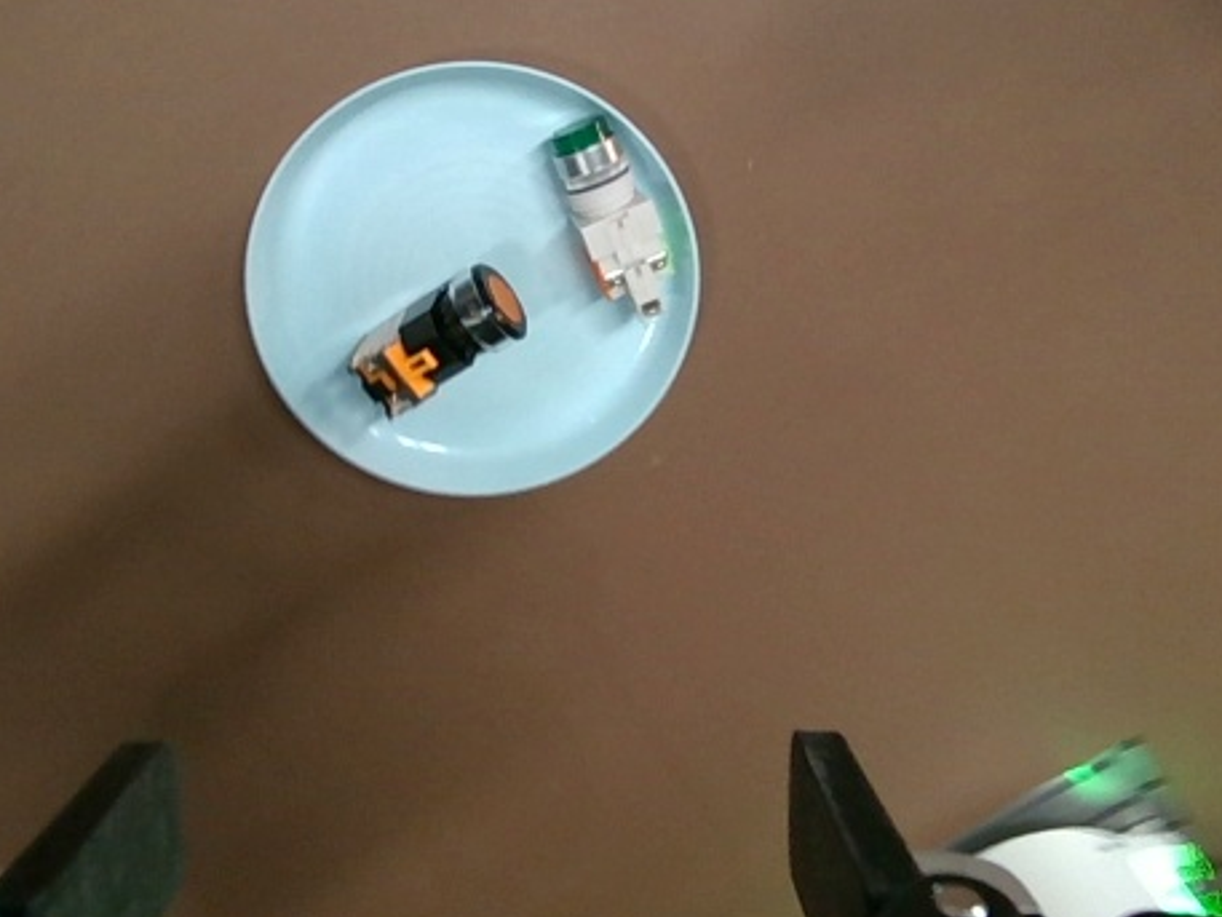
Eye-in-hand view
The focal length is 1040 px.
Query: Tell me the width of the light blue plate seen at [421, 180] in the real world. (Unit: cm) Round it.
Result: Roughly 18cm.
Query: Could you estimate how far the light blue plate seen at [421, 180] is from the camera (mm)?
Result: Roughly 419mm.
